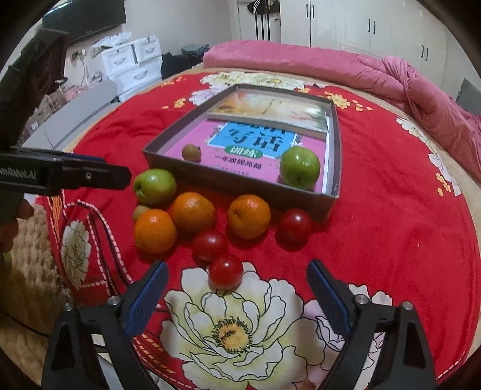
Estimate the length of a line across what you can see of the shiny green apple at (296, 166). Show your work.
Actual span ≈ 4.2 cm
Endpoints: (279, 161), (320, 173)
Span in pixels = √((320 − 279)² + (173 − 161)²) = 43 px
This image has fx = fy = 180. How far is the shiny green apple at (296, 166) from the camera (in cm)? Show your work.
Distance from the camera = focal length × actual span / span in pixels = 180 × 4.2 / 43 = 17.6 cm
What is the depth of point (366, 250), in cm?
13.8
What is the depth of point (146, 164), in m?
0.233
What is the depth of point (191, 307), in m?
0.130
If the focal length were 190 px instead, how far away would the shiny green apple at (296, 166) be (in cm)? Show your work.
Distance from the camera = focal length × actual span / span in pixels = 190 × 4.2 / 43 = 18.6 cm
